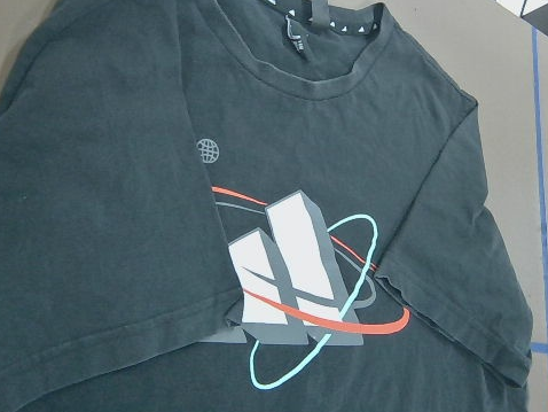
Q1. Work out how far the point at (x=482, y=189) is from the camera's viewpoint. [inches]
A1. 20.0 in

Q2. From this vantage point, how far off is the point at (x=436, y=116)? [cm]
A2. 51.7 cm

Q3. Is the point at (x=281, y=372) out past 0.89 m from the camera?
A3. No

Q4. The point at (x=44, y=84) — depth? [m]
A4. 0.313 m

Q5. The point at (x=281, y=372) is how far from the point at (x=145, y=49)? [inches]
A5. 9.3 in

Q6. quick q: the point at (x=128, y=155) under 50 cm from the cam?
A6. Yes

